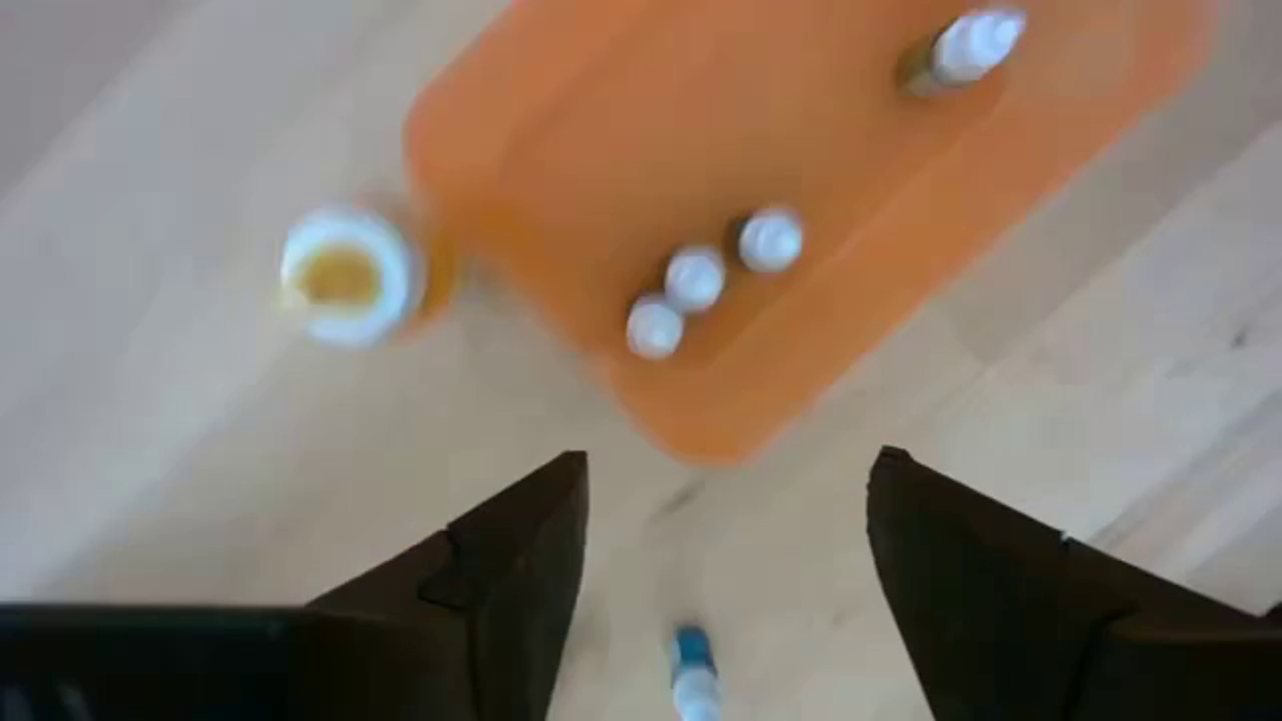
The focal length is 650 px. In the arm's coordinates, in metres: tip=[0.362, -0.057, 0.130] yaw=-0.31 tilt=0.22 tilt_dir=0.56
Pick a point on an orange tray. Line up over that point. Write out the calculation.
Orange tray: pixel (599, 139)
Where the gripper would land: (624, 352)
Error right in the image ≈ -0.009 m
Error up in the image ≈ 0.075 m
Image right, in the arm's axes = (cos(yaw), sin(yaw)) = (cos(-0.31), sin(-0.31)) = (0.952, -0.305)
Image up, in the arm's axes = (-sin(yaw), cos(yaw)) = (0.305, 0.952)
Move = error right × image right + error up × image up = -0.009 × (0.952, -0.305) + 0.075 × (0.305, 0.952) = (0.014, 0.074) m
New position = tip + move = (0.362, -0.057) + (0.014, 0.074) = (0.376, 0.017) m
Distance to move = √(0.014² + 0.074²) = 0.075 m
Lined up before moving (within 0.02 m)? 0.075 ≥ 0.02, so no
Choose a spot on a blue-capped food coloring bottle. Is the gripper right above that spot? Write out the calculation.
Blue-capped food coloring bottle: pixel (690, 671)
Where the gripper would land: (624, 352)
Error right in the image ≈ 0.021 m
Error up in the image ≈ -0.119 m
Image right, in the arm's axes = (cos(yaw), sin(yaw)) = (cos(-0.31), sin(-0.31)) = (0.952, -0.305)
Image up, in the arm's axes = (-sin(yaw), cos(yaw)) = (0.305, 0.952)
Move = error right × image right + error up × image up = 0.021 × (0.952, -0.305) + (-0.119) × (0.305, 0.952) = (-0.016, -0.120) m
New position = tip + move = (0.362, -0.057) + (-0.016, -0.120) = (0.346, -0.177) m
Distance to move = √((-0.016)² + (-0.120)²) = 0.121 m
Lined up (within 0.02 m)? 0.121 ≥ 0.02, so no
